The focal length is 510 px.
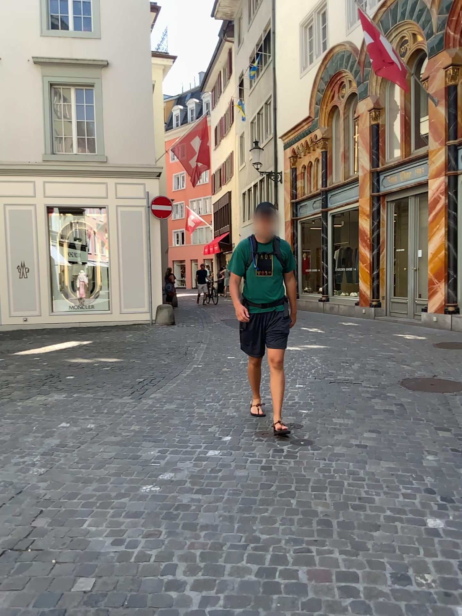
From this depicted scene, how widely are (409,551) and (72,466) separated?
7.33 feet

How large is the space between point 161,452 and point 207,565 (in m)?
1.52

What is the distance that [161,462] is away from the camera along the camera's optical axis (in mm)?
3557

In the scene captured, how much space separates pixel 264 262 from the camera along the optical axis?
4.24 m

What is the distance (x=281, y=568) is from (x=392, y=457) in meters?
1.60

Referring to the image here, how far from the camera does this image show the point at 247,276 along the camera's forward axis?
427 centimetres

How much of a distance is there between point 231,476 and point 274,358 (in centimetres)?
122

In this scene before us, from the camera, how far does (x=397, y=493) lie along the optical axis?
9.83 ft

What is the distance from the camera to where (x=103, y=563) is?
235cm

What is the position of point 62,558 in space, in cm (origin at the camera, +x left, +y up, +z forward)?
(80, -119, 241)

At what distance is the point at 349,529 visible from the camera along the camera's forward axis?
8.45 ft

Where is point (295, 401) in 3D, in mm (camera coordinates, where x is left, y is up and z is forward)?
(-617, -923, 4945)

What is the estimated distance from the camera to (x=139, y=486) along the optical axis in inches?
124

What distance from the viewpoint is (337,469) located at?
336 centimetres

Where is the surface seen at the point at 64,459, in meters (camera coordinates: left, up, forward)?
(1.19, -1.10, 3.67)

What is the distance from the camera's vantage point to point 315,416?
14.8 ft
